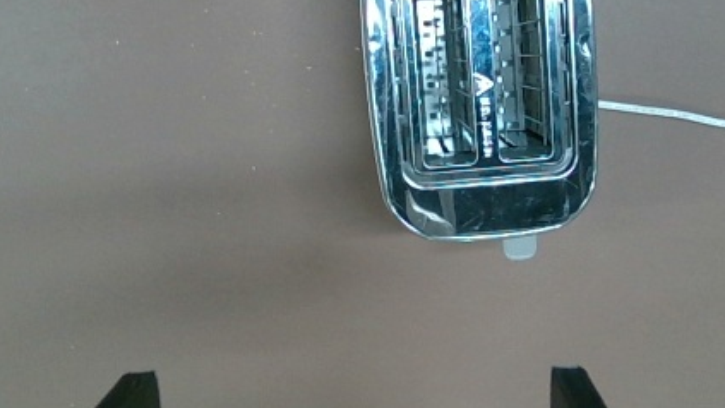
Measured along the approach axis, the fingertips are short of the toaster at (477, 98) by 0.30 metres.
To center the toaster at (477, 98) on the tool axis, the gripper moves 0.07 metres to the right and 0.05 metres up.
